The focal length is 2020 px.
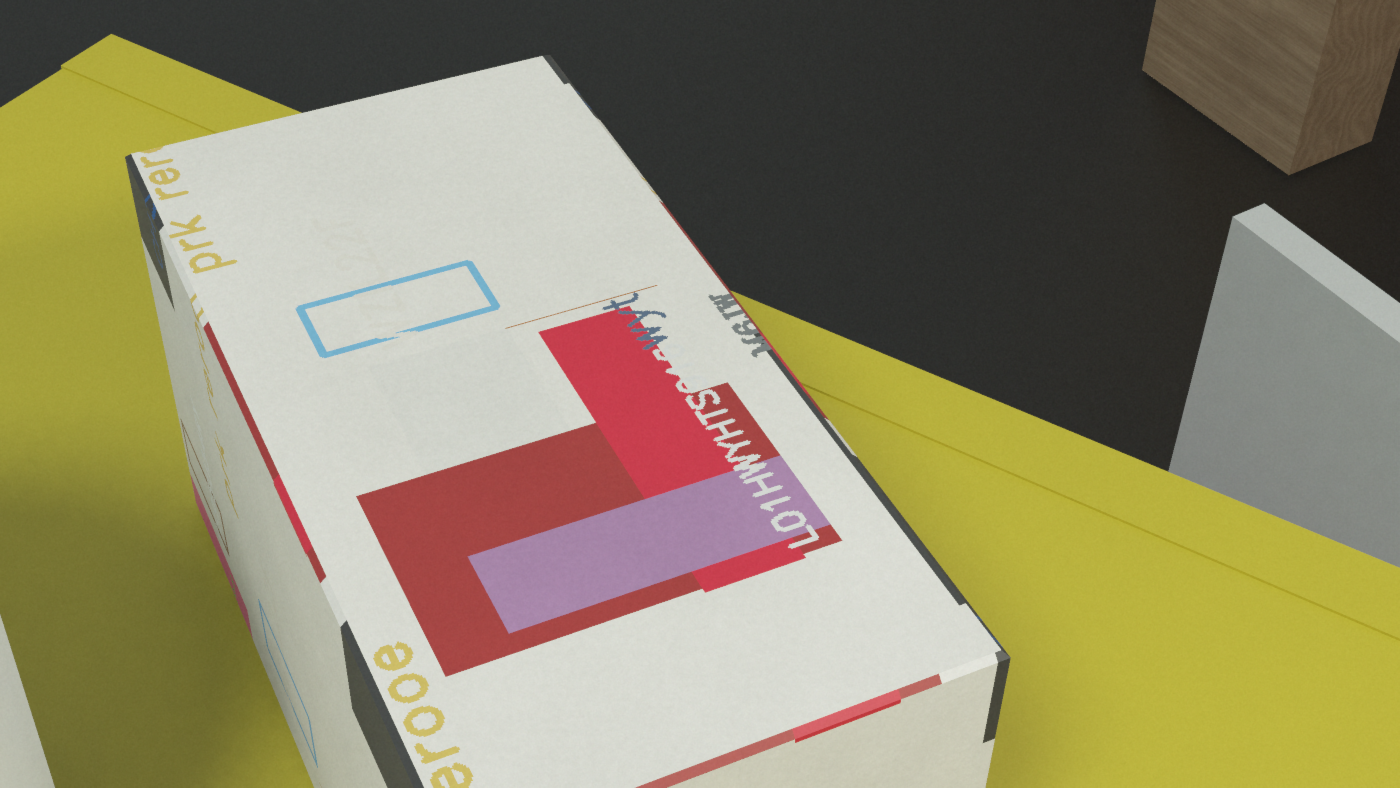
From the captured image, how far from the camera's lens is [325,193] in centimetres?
27.1

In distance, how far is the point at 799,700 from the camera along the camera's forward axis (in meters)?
0.209

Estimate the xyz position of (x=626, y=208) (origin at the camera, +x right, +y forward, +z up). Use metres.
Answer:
(-0.010, 0.270, 0.025)

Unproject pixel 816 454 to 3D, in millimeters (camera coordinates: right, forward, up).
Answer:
(14, 236, -7)

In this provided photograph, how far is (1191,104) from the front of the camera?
2690 mm

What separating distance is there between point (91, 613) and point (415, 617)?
11.0cm

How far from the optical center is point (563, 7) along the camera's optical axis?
9.322 feet

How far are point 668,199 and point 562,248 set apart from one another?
89.11 inches

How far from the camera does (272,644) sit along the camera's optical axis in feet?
0.918

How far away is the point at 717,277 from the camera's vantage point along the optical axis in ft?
0.852

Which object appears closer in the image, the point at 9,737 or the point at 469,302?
the point at 9,737

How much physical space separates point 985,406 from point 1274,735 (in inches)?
3.06

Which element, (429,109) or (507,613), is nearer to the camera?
(507,613)

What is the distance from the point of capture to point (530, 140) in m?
0.281

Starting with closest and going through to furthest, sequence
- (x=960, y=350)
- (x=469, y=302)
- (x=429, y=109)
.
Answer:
(x=469, y=302)
(x=429, y=109)
(x=960, y=350)

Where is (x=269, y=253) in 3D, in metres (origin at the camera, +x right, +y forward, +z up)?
(-0.056, 0.261, 0.018)

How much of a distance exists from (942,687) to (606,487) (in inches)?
1.79

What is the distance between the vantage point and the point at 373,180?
273 millimetres

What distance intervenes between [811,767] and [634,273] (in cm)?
7.6

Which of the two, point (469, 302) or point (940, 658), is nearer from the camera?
point (940, 658)

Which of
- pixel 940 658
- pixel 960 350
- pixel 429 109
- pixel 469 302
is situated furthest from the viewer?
pixel 960 350

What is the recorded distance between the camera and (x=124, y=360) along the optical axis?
34.9 centimetres

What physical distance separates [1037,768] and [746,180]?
228.3cm
